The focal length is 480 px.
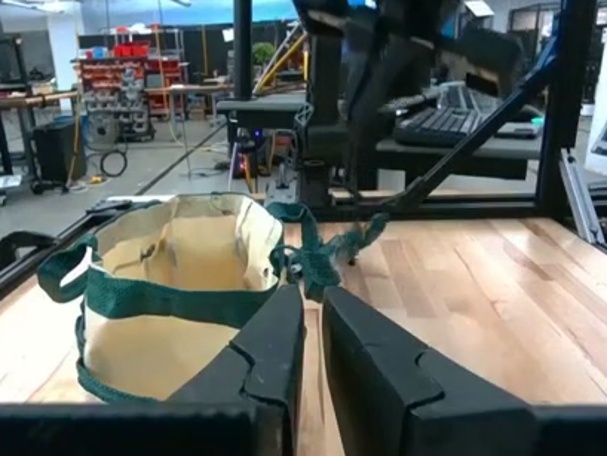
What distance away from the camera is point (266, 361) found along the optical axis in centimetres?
7.0

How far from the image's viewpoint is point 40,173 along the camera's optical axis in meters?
3.408

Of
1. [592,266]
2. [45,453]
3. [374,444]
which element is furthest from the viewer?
[592,266]

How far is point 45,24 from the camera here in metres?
4.141

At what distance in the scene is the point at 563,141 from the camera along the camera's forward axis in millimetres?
721

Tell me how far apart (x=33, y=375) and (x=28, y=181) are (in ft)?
11.717

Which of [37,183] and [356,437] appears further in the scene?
[37,183]

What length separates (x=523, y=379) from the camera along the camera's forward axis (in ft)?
1.193

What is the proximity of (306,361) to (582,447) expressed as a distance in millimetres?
358

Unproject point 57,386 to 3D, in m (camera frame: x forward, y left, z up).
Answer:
(0.355, 0.189, -0.122)

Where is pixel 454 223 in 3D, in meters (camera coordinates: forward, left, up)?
(0.659, -0.201, 0.006)

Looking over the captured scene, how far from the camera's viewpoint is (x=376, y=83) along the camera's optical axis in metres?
0.378

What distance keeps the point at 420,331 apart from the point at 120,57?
14.365 ft

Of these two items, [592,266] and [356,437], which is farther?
[592,266]

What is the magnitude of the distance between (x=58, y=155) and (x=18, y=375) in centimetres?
346.6

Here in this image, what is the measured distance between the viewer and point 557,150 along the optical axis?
28.20 inches

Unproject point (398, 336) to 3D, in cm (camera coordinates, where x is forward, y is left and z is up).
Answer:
(8.0, -1.5, -1.8)

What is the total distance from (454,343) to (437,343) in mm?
14

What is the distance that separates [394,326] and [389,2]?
1.103ft

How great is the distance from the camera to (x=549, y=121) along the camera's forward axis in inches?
28.34

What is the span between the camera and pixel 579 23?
2.209ft

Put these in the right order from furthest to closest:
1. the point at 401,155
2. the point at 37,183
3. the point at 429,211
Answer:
the point at 37,183, the point at 401,155, the point at 429,211

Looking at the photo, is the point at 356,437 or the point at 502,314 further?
the point at 502,314
